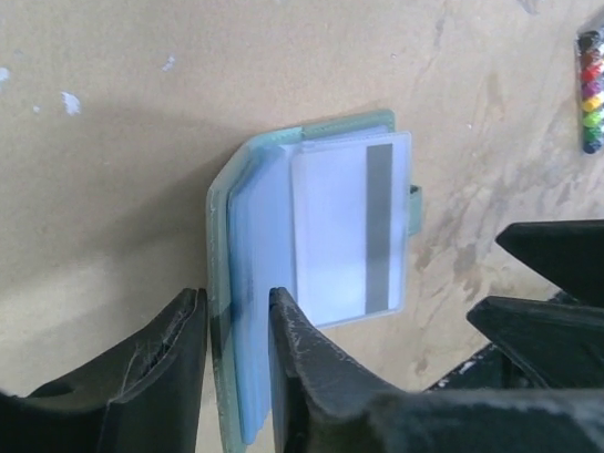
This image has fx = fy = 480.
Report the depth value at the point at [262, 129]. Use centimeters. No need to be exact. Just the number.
20
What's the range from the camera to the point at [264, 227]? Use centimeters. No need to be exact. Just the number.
18
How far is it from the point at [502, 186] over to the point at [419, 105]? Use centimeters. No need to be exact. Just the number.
11
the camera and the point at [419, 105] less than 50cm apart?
Yes.
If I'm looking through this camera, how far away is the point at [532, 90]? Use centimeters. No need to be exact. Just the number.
32
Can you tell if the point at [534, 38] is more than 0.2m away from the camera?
Yes.
